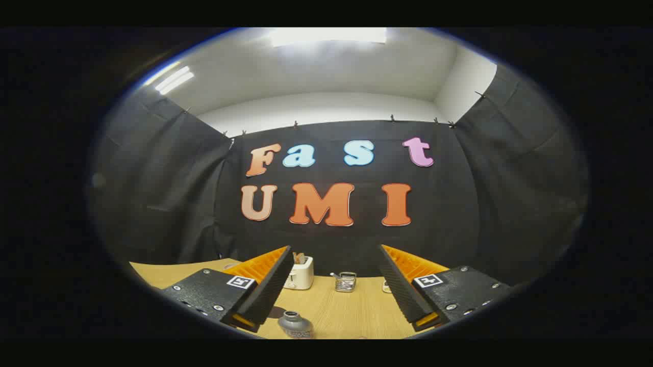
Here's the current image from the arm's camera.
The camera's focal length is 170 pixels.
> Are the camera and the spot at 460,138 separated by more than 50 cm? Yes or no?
yes
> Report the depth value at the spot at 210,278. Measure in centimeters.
about 6 cm
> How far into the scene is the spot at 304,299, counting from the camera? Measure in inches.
about 21 in
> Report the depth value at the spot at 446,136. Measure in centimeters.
about 96 cm
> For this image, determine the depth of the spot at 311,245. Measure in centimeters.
about 92 cm
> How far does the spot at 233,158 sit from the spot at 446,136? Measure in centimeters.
about 167 cm
